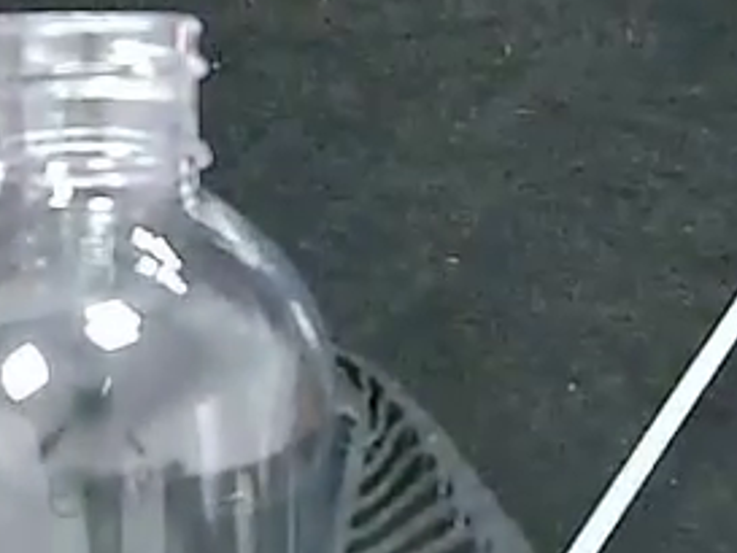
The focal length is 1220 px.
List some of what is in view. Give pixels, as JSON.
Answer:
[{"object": "clear open-necked bottle", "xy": [98, 422]}]

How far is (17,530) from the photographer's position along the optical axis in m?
0.116

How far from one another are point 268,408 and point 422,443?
1.9 cm

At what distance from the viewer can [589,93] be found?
0.704ft

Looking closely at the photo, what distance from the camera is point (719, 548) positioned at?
0.207m

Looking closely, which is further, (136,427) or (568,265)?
(568,265)

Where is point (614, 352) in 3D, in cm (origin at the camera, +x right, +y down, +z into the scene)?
(3.9, 1.2, 20.8)

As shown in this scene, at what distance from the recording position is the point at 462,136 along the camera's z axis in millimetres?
209

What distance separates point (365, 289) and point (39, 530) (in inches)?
3.67

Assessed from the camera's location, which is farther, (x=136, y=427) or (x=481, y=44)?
(x=481, y=44)

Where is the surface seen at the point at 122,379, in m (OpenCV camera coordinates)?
(-0.024, 0.010, 0.119)

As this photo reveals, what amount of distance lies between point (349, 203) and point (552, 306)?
0.037m

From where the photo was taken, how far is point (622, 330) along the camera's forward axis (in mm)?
209

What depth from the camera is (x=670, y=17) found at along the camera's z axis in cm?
21.9

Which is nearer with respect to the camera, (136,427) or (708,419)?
(136,427)

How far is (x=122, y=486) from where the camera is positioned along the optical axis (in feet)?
0.386

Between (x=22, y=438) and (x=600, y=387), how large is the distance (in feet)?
0.375

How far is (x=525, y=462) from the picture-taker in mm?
203
